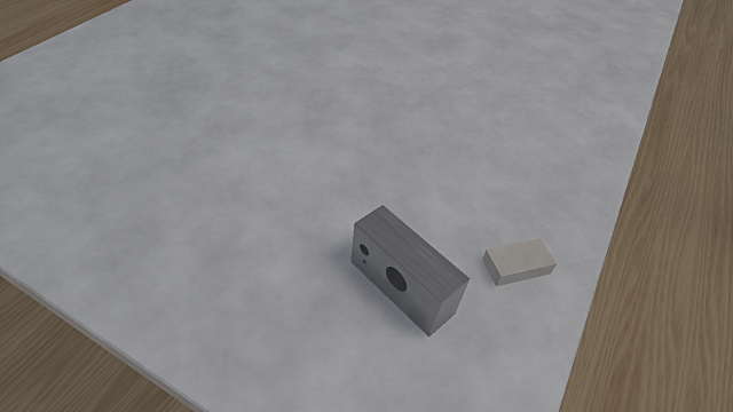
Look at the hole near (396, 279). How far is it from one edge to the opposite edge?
2.7 cm
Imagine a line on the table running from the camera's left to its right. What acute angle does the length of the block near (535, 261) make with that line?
17°
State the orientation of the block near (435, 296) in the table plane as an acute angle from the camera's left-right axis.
47°
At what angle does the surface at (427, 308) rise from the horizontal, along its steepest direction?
90°
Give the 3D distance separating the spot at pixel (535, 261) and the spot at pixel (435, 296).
14.6 cm
